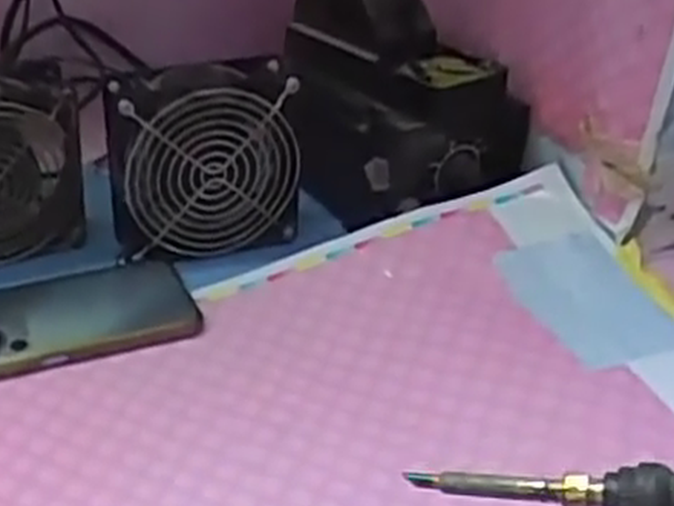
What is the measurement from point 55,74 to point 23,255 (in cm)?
11.7

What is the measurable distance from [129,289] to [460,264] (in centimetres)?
20.6

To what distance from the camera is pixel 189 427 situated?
0.527 metres

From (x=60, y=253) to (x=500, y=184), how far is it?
0.290m

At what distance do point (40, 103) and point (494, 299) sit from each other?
29.9 cm

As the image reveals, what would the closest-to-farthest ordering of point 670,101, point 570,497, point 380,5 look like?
1. point 570,497
2. point 670,101
3. point 380,5

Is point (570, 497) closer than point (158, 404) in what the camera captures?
Yes

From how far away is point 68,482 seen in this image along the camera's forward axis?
1.594ft

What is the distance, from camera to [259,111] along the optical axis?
62.3 cm

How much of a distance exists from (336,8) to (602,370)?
0.296m

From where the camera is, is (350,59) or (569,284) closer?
(569,284)

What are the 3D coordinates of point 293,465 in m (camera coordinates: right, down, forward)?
(-0.022, 0.108, 0.508)

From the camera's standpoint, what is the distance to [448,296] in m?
0.616

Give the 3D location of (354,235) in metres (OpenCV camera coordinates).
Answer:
(0.010, -0.011, 0.654)

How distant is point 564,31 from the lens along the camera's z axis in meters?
0.678

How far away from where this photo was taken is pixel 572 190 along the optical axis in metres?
0.667

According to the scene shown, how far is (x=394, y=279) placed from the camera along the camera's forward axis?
24.73 inches

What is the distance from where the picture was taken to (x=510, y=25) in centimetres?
75.3

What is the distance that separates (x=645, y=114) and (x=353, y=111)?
0.181m

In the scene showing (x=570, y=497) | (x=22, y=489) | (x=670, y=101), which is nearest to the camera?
(x=570, y=497)

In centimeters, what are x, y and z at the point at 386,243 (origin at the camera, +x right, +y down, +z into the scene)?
(3.1, -0.6, 65.1)

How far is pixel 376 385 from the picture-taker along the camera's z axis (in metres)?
0.567
